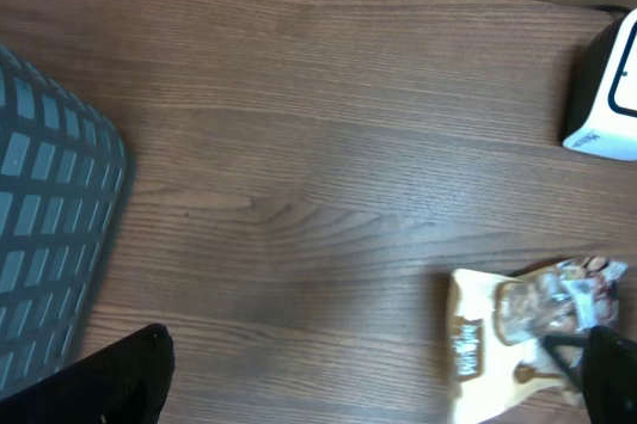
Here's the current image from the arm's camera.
Check: the grey plastic basket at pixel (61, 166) lies to the left of the end effector?
Answer: yes
How far does the arm still need to advance before the fingertips are even with the packet? Roughly is fine. Tell me briefly.
Answer: Around 24 centimeters forward.
Exercise: find the lateral displacement from the fingertips to the packet. Roughly is fine. Tell me briefly.
Answer: Roughly 14 centimeters to the right for the packet.
Tell me the along-axis distance from the gripper's tips to the grey plastic basket. Roughly is fine. Tell me briefly.
Answer: 19 centimeters along the approach axis.
